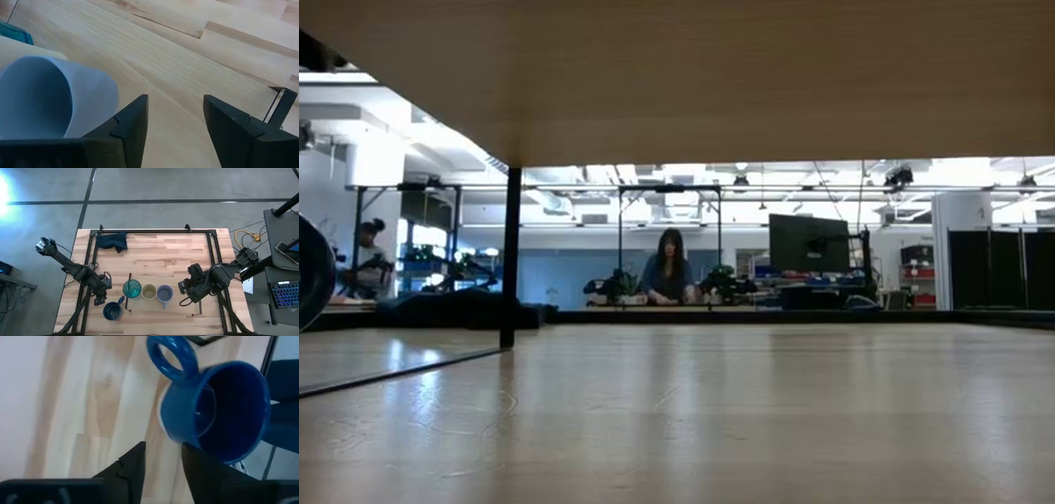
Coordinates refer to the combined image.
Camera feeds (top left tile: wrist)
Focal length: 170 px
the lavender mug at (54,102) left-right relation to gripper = left
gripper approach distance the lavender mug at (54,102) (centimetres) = 8.1
